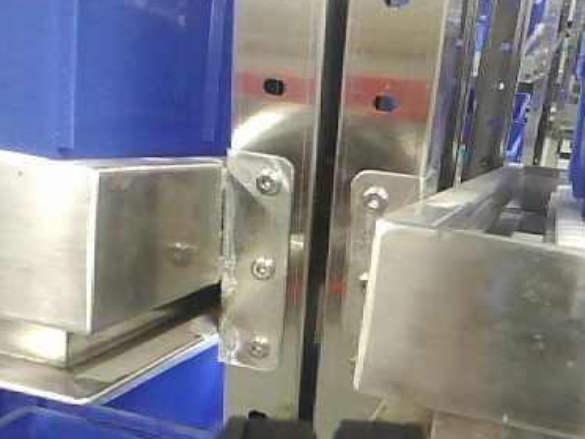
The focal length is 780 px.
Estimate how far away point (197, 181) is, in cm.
41.6
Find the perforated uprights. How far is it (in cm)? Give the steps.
Location: (294, 154)
Opposite edges: (225, 187), (312, 192)
Span in the image = sqrt((312 - 225)^2 + (192 - 187)^2) = 87 px
Real span: about 4.7 cm
Depth = focal length * real span / span in the image = 780 * 4.7 / 87 = 42.1 cm
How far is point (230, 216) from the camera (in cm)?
40.9
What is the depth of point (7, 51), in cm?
39.9
